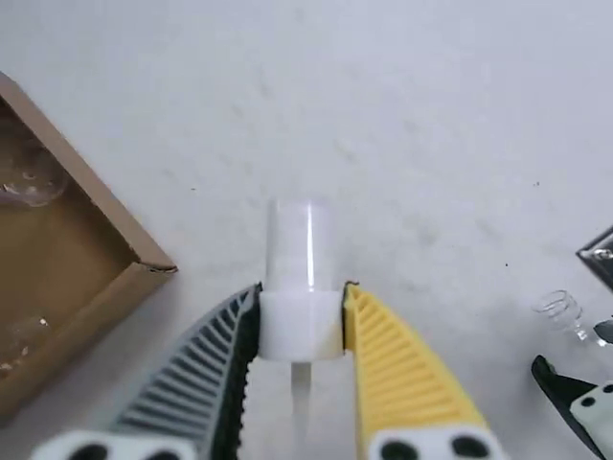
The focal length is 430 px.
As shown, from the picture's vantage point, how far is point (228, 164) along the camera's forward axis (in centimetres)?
26.1

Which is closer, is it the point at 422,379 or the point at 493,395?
the point at 422,379

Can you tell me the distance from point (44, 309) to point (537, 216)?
0.29 m

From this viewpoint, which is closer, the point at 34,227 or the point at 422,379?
the point at 422,379

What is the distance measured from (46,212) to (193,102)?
0.357 feet

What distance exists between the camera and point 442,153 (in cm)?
26.3

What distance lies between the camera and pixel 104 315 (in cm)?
21.4

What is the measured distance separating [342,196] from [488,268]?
95 millimetres

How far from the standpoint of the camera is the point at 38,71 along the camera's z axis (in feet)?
0.89

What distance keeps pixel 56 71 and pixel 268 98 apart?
13.4 cm

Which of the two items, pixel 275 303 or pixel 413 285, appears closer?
pixel 275 303

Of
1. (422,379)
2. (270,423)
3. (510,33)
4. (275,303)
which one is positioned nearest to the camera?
(422,379)

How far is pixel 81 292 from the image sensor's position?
0.812 feet

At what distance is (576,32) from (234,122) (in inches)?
8.91

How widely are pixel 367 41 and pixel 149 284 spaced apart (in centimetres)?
19.6

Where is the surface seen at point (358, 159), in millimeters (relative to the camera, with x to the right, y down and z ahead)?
(31, -43, 262)

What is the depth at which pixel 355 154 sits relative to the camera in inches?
10.32

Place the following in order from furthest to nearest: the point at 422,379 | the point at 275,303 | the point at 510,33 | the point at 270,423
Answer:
1. the point at 510,33
2. the point at 270,423
3. the point at 275,303
4. the point at 422,379

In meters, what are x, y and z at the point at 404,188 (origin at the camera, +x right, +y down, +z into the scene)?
(0.058, -0.026, 0.259)

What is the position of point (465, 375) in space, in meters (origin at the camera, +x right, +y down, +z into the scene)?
(0.088, 0.080, 0.242)

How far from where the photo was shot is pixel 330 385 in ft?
0.79

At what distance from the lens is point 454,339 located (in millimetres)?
245

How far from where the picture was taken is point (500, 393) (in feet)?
0.79
